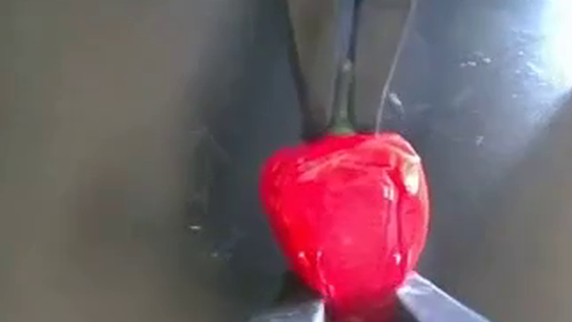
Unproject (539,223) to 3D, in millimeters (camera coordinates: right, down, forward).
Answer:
(106, 26, 236)

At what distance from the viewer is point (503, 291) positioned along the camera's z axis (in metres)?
0.216

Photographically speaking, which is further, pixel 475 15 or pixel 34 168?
pixel 475 15

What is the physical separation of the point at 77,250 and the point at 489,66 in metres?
0.205

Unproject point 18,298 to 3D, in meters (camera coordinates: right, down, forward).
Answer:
(-0.086, 0.044, 0.184)

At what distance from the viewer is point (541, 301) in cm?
21.6

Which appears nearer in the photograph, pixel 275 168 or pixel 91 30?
pixel 275 168

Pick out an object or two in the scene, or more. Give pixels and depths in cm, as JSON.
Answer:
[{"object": "stem", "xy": [344, 101], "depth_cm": 10.5}]

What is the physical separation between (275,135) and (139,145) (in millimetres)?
54

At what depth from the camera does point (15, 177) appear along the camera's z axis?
0.676ft

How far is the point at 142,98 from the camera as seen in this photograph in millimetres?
234

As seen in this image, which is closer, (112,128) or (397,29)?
(397,29)

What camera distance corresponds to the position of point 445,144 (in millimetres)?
249

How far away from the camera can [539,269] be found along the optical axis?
0.734 feet

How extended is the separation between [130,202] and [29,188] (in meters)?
0.035

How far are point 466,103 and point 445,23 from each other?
0.050 metres

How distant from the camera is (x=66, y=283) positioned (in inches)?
7.45

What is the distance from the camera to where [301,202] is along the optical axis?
9.7 centimetres
